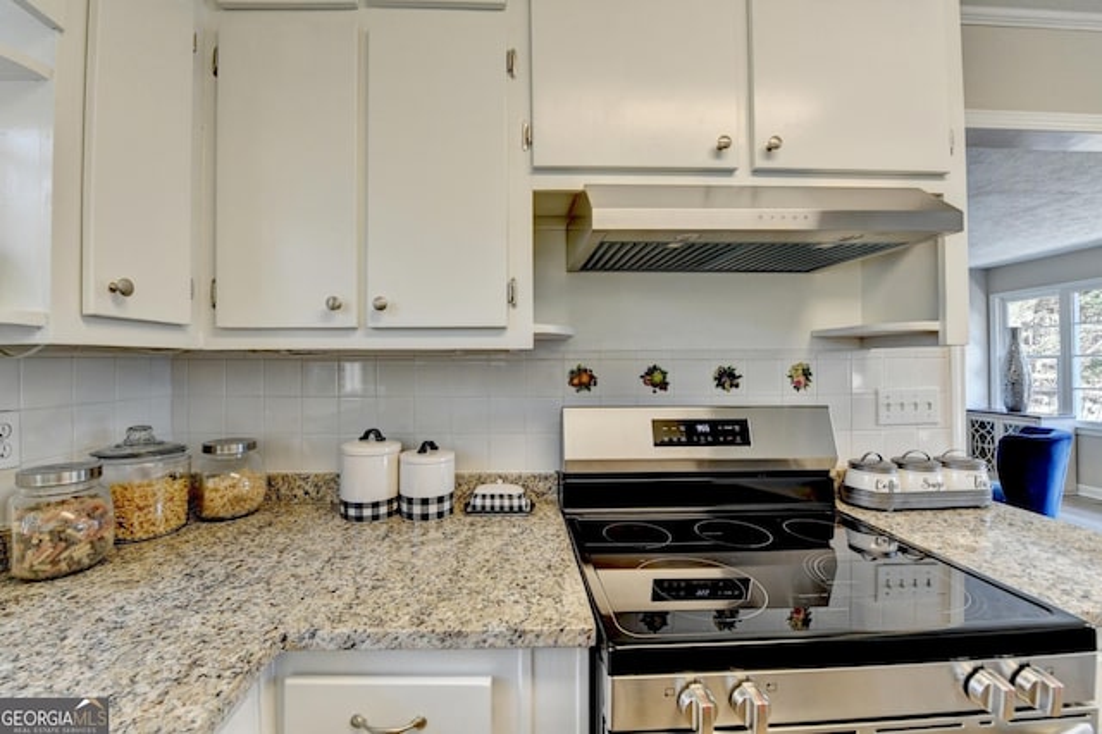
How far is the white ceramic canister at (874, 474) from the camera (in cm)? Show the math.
Edges: (844, 475), (898, 475)
Real size ≈ 15.1 cm
Size in the image = 898 - 844 = 54 px
Focal length ≈ 500 px
Distance = focal length · real size / size in the image = 500 · 15.1 / 54 = 139.8 cm
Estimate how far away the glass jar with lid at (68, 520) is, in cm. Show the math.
Edges: (61, 462), (61, 576)
Real size ≈ 21.2 cm
Size in the image = 576 - 462 = 114 px
Distance = focal length · real size / size in the image = 500 · 21.2 / 114 = 93.0 cm
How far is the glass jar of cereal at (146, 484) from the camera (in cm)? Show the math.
Edges: (140, 425), (140, 541)
Real size ≈ 26.6 cm
Size in the image = 541 - 425 = 116 px
Distance = focal length · real size / size in the image = 500 · 26.6 / 116 = 114.7 cm
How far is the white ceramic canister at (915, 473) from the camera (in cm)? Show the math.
Edges: (896, 470), (941, 470)
Real size ≈ 12.4 cm
Size in the image = 941 - 896 = 45 px
Distance = focal length · real size / size in the image = 500 · 12.4 / 45 = 137.8 cm
